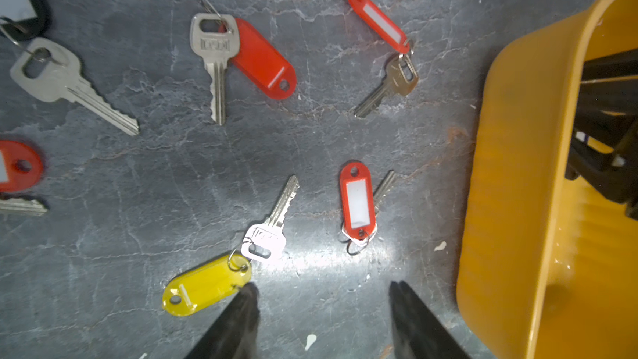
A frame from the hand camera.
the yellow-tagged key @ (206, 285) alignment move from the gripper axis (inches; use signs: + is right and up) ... [-2.7, -1.6]
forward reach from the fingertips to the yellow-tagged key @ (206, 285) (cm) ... 3.2
